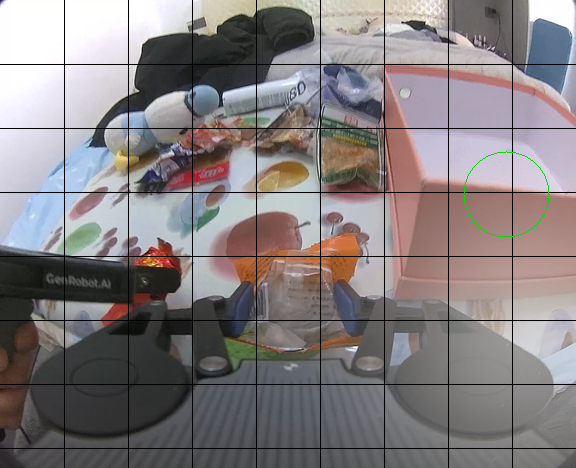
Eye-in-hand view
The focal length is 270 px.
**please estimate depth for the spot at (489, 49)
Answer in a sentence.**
Relative to the camera, the spot at (489, 49) sits at a depth of 47.0 inches.

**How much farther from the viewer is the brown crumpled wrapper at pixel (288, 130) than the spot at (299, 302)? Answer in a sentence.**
The distance from the camera to the brown crumpled wrapper at pixel (288, 130) minus the distance to the spot at (299, 302) comes out to 10.3 inches.

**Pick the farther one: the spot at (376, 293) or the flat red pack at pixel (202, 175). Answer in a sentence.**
Of the spot at (376, 293) and the flat red pack at pixel (202, 175), the one sitting further away is the flat red pack at pixel (202, 175).

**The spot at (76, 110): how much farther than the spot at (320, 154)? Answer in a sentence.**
From the camera, the spot at (76, 110) is more distant than the spot at (320, 154) by 26.3 inches.

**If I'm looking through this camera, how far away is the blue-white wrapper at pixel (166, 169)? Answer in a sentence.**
The z-distance from the camera to the blue-white wrapper at pixel (166, 169) is 15.3 inches.

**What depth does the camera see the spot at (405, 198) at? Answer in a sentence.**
Seen from the camera, the spot at (405, 198) lies at a depth of 7.2 inches.

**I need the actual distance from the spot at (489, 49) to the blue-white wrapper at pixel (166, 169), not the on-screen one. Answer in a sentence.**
A string stretched from the spot at (489, 49) to the blue-white wrapper at pixel (166, 169) would measure 84.1 inches.

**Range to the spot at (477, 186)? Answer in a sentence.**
The distance between the lens and the spot at (477, 186) is 4.5 inches.

